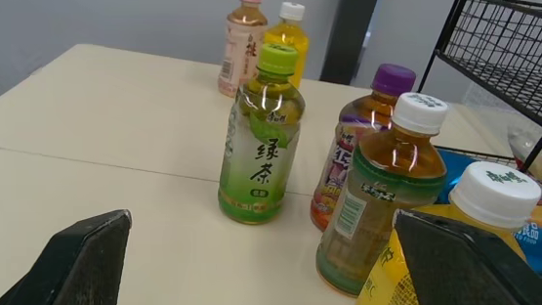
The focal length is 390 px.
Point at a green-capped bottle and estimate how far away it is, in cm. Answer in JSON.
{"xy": [267, 110], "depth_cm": 29.7}
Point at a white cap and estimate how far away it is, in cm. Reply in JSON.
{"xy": [497, 195], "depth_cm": 15.9}
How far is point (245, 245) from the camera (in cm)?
33.8
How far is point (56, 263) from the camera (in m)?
0.068
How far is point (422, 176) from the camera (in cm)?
23.9
